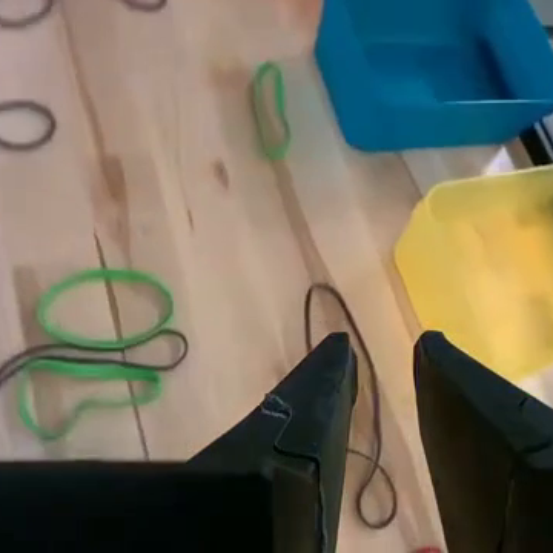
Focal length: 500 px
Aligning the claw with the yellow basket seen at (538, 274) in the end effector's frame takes 14.4 centimetres to the right and 8.5 centimetres down.
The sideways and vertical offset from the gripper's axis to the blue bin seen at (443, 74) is 7.7 centimetres to the right and 6.5 centimetres up.
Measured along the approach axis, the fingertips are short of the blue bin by 38.2 centimetres.
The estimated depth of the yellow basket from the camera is 39.6 centimetres.
